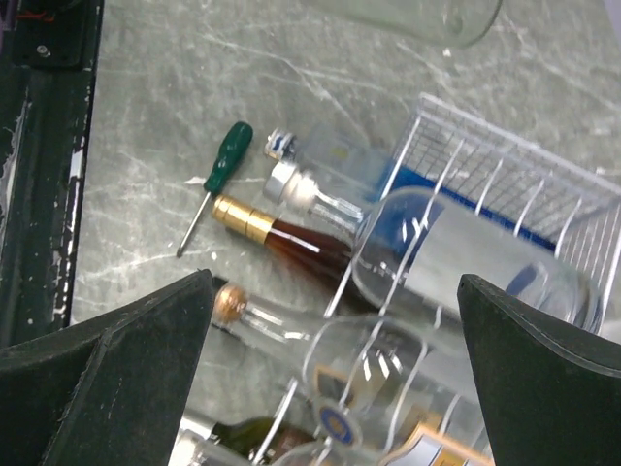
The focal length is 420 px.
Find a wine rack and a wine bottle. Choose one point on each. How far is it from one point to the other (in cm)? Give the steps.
Wine rack: pixel (554, 201), depth ~ 42.0 cm
Wine bottle: pixel (388, 385), depth ~ 25.1 cm
Offset across the image ~ 21.9 cm
Depth offset = 42.0 - 25.1 = 16.9 cm
Distance = sqrt(offset across the image**2 + depth offset**2) = sqrt(21.9**2 + 16.9**2) = 27.7 cm
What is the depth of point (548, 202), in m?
0.429
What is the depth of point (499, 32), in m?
0.588
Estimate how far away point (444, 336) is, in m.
0.299
